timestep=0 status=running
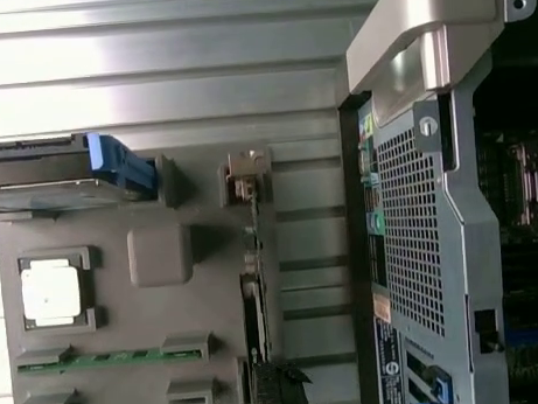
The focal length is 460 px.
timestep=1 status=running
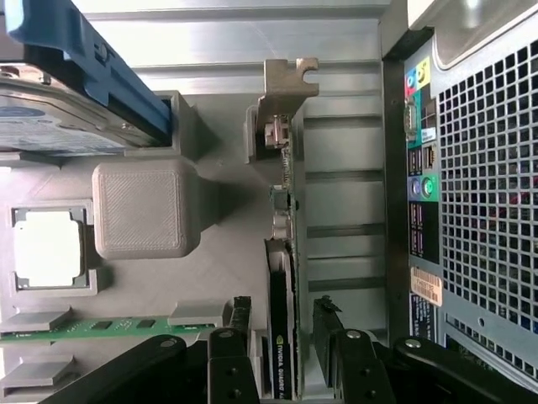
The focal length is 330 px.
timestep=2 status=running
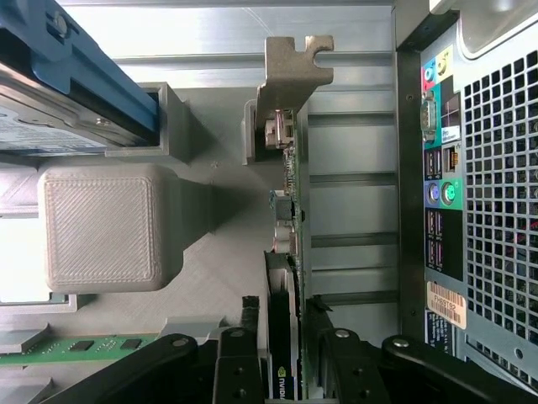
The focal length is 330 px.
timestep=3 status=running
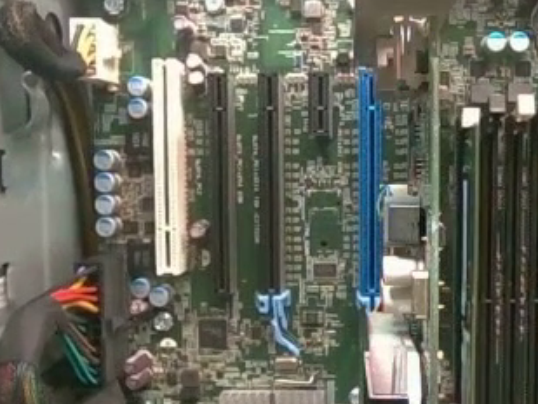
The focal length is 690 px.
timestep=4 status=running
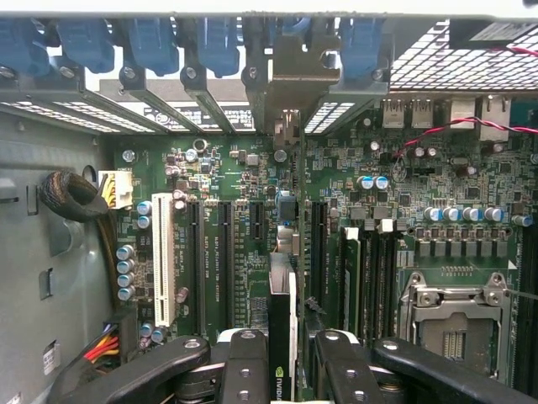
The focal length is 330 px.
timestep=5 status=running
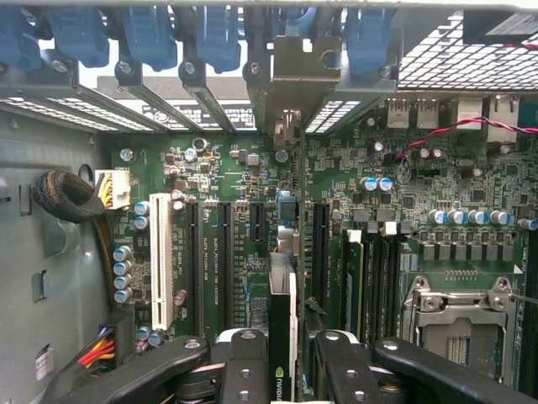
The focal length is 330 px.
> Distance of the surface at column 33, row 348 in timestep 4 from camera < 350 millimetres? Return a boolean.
true
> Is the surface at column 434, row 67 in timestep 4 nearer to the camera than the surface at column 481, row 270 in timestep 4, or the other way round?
surface at column 434, row 67 in timestep 4
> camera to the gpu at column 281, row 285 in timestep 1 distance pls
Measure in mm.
161
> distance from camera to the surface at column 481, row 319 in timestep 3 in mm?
275
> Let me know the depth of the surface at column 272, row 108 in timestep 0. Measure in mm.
374
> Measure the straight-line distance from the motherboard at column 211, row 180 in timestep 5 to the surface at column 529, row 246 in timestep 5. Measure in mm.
214
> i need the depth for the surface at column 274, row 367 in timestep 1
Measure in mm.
165
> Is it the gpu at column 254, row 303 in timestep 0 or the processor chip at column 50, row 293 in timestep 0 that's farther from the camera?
processor chip
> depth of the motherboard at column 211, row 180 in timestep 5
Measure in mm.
215
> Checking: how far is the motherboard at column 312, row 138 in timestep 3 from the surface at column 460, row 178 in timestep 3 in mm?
63
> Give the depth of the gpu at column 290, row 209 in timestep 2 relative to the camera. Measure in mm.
137
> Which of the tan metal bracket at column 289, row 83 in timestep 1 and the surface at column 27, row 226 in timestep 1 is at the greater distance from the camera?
surface at column 27, row 226 in timestep 1
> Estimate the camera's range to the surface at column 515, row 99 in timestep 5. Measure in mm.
181
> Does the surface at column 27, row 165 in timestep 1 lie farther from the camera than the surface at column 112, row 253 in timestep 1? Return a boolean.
true
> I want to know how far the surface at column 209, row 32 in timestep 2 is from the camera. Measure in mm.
215
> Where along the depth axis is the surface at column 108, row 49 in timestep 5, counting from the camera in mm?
98
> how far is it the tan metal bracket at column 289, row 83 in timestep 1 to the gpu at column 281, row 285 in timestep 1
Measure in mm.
93
